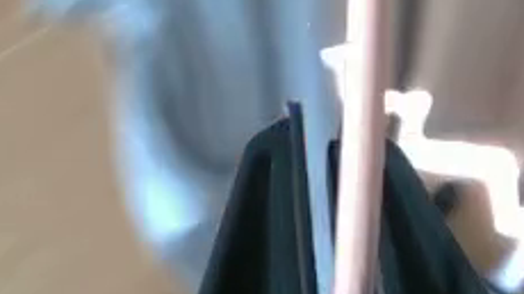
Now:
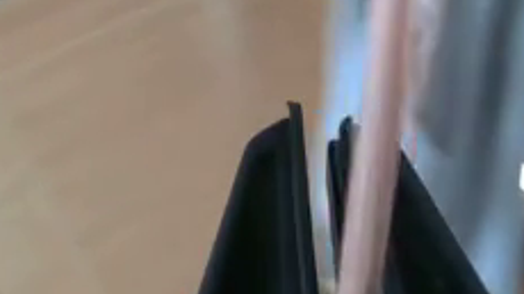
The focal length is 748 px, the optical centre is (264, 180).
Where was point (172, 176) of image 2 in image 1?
[75, 200]
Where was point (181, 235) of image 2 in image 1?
[91, 257]
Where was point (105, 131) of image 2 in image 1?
[3, 163]
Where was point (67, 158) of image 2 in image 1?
out of view
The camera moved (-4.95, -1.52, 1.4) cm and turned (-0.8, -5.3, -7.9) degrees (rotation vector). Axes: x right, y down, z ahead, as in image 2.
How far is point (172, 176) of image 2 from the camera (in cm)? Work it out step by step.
Match in image 1: (75, 200)
Lens distortion: small
Without the rotation = (75, 200) rotated by (0.8, 5.3, 7.9) degrees = (147, 168)
Disparity in x = 147 - 172 = -25 px
Pixels from centre = 147 - 264 = -117 px
Depth = (focal length · move right - pixels from centre · move ahead) / disparity = (748 · (-4.95) - (-117) · 1.4) / (-25) = (-3702.6 - (-163.8)) / (-25) = -3538.8 / (-25) = 141.6 cm
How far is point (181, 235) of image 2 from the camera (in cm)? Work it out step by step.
Match in image 1: (91, 257)
Lens distortion: small
Without the rotation = (91, 257) rotated by (0.8, 5.3, 7.9) degrees = (155, 226)
Disparity in x = 155 - 181 = -26 px
Pixels from centre = 155 - 264 = -109 px
Depth = (focal length · move right - pixels from centre · move ahead) / disparity = (748 · (-4.95) - (-109) · 1.4) / (-26) = (-3702.6 - (-152.6)) / (-26) = -3550 / (-26) = 136.5 cm
